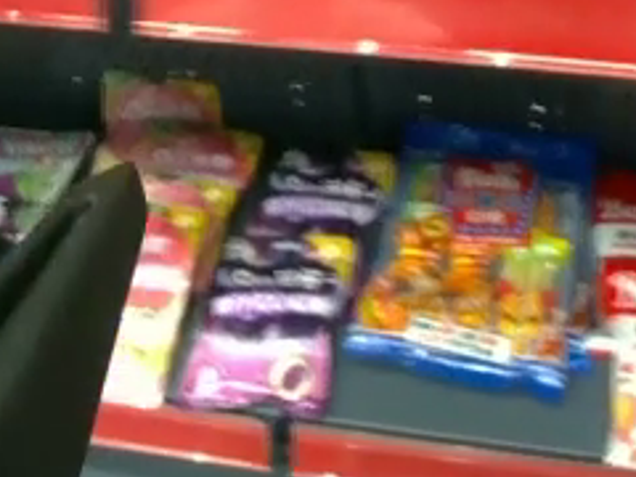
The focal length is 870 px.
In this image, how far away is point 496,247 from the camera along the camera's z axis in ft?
2.179

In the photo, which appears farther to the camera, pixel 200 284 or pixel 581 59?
pixel 200 284

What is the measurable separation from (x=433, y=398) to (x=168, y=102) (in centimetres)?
37.5

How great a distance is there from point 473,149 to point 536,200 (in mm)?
75

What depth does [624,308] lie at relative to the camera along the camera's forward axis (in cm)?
61.5

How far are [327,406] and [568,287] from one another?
0.202 m

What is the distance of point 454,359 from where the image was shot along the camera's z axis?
618mm

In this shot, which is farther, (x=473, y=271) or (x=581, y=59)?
(x=473, y=271)

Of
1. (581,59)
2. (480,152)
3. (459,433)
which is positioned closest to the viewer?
(581,59)

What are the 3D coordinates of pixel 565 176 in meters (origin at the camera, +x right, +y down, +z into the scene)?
(0.206, -0.051, 0.705)

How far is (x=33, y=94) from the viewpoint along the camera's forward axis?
0.866 meters

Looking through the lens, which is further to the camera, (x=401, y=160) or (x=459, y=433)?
(x=401, y=160)

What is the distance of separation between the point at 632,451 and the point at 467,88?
12.75 inches

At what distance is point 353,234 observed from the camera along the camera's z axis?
27.92 inches

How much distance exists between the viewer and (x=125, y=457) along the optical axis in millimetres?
1055

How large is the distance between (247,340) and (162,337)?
65 mm

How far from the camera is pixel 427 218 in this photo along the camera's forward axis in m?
0.688

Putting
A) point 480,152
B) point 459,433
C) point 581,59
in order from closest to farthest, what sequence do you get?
1. point 581,59
2. point 459,433
3. point 480,152

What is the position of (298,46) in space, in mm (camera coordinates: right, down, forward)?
(-7, -70, 321)

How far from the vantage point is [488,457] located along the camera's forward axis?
0.603 meters

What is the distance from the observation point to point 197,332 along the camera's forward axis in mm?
680

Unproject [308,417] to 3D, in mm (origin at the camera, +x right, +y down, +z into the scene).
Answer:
(-6, 130, 631)

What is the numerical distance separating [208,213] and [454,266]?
20.7 centimetres
